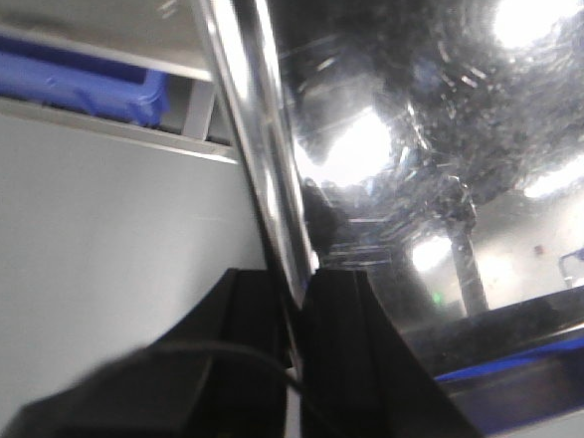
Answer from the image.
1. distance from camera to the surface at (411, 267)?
19.2 centimetres.
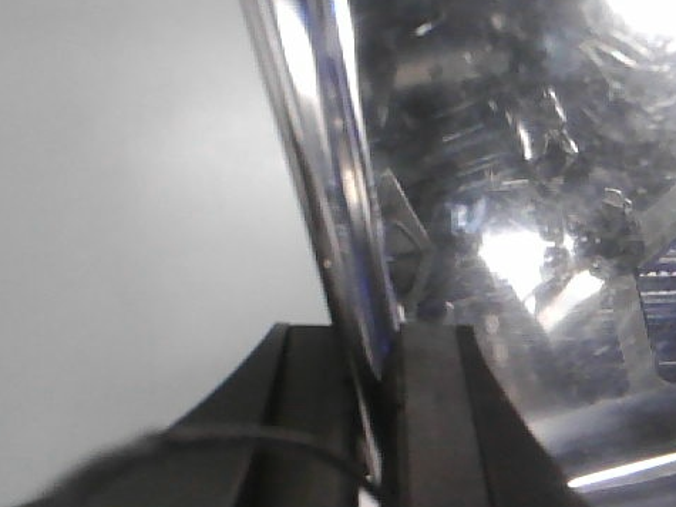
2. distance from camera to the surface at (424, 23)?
16.3 centimetres.
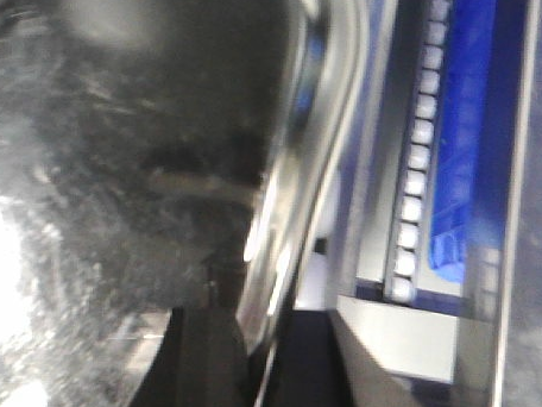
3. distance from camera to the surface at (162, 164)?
15.3 centimetres.
